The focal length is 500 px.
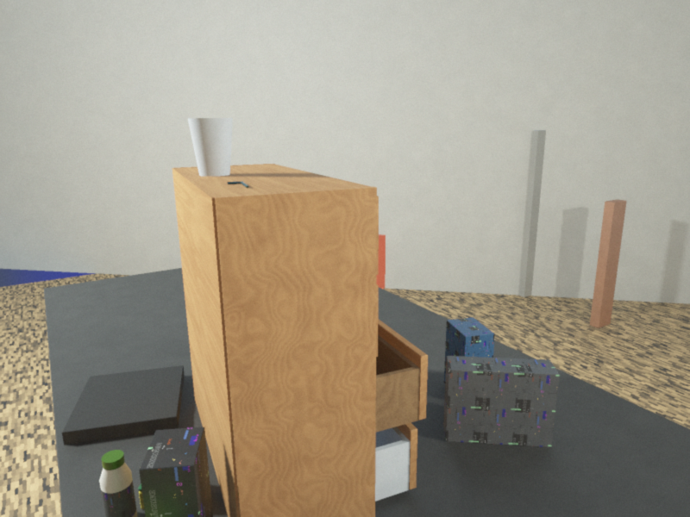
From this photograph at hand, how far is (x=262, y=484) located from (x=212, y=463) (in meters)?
0.264

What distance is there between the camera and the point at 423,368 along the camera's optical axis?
2.497 feet

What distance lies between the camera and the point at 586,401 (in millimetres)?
1079

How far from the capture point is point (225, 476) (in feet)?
2.448

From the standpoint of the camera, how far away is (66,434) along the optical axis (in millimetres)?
949

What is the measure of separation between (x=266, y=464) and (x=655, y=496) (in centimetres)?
62.7

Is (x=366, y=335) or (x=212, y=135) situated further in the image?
(x=212, y=135)

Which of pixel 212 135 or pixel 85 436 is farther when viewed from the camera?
pixel 85 436

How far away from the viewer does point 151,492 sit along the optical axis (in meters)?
0.646

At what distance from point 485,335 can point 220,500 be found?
593 mm

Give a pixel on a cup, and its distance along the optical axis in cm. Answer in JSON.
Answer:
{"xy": [212, 145], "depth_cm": 79.2}

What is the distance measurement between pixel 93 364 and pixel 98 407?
286mm

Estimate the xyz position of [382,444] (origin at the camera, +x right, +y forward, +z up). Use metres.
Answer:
(0.065, 0.865, -0.320)

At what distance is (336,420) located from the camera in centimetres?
69.8

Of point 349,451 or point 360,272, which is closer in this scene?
point 360,272

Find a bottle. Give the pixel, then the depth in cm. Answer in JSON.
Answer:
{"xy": [117, 486], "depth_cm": 73.0}

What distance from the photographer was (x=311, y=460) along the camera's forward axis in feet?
2.286

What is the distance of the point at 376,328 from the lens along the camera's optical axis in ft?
2.328

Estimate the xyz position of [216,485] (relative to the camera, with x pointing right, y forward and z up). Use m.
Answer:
(-0.216, 0.841, -0.381)

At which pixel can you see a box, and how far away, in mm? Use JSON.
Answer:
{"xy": [126, 405], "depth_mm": 1035}
